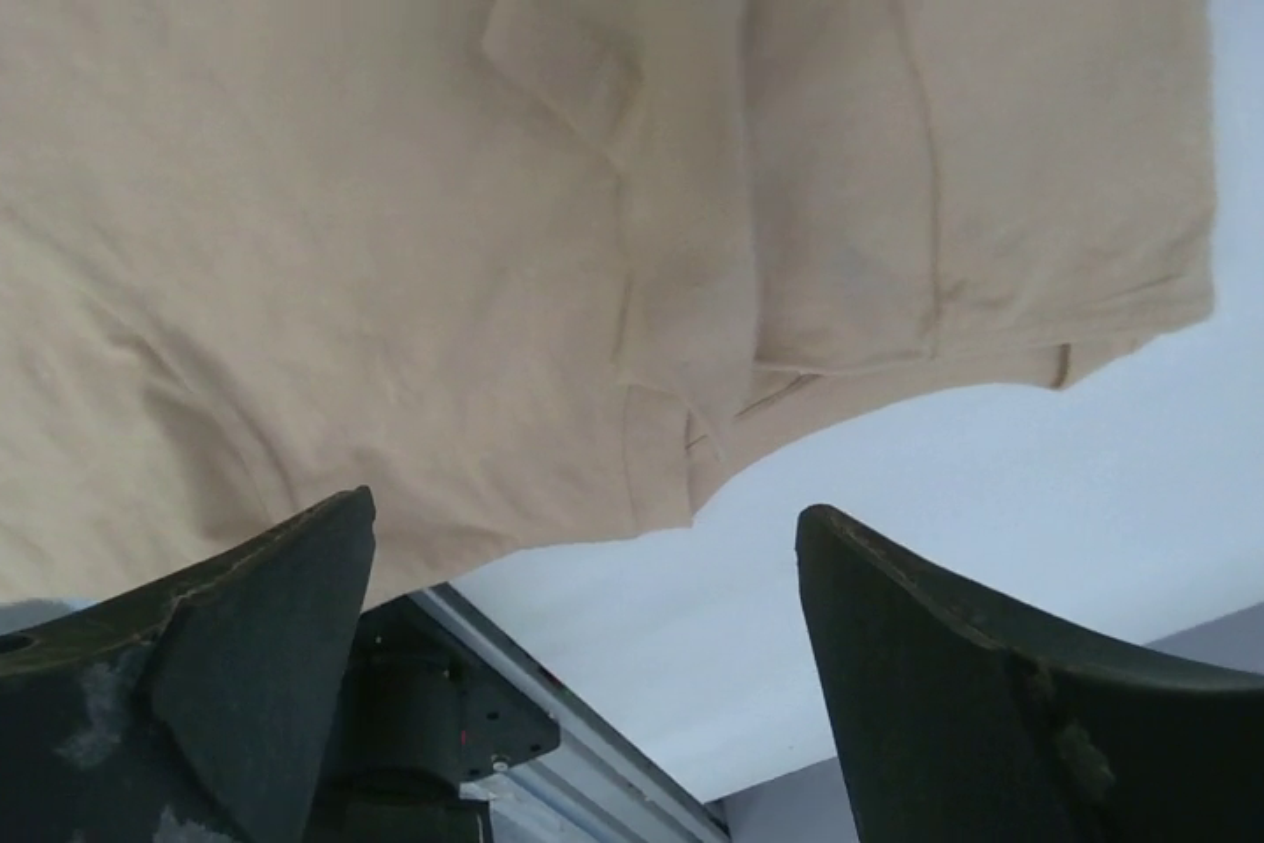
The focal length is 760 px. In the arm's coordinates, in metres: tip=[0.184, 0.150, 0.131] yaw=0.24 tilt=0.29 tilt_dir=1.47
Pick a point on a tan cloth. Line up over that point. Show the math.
Tan cloth: at (464, 253)
Spot straight below the gripper: (550, 261)
Error right in the image: about -0.028 m
Error up in the image: about 0.003 m
Image right, in the arm's axes = (cos(yaw), sin(yaw)) = (cos(0.24), sin(0.24)) = (0.971, 0.238)
Image up, in the arm's axes = (-sin(yaw), cos(yaw)) = (-0.238, 0.971)
Move = error right * image right + error up * image up = -0.028 * (0.971, 0.238) + 0.003 * (-0.238, 0.971) = (-0.028, -0.004) m
Goal = tip + move = (0.184, 0.150) + (-0.028, -0.004) = (0.156, 0.146) m
Length of the move = sqrt((-0.028)^2 + (-0.004)^2) = 0.028 m
Lined up already (within 0.02 m)? 0.028 >= 0.02, so no
